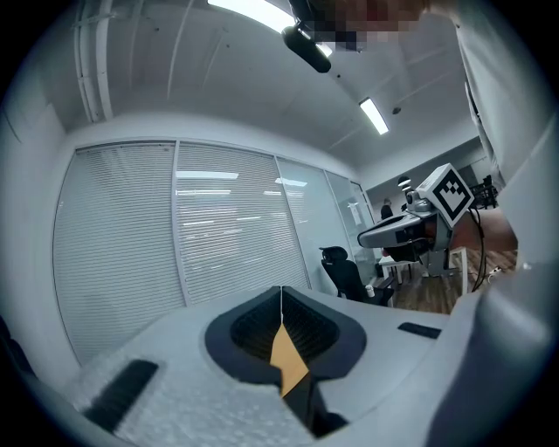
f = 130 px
From where the picture was taken, point (274, 213) is about 128.8 cm away.
The scene depth at point (210, 268) is 83.8 cm.
Along the camera's viewing axis, point (241, 184) is 116.3 cm out.
Between point (183, 230) and point (205, 111), the greater distance from the camera belongs to point (205, 111).
The estimated depth of point (237, 215) from the camera is 106.5 cm.
Along the camera's viewing axis, point (285, 107) is 188.8 cm out.
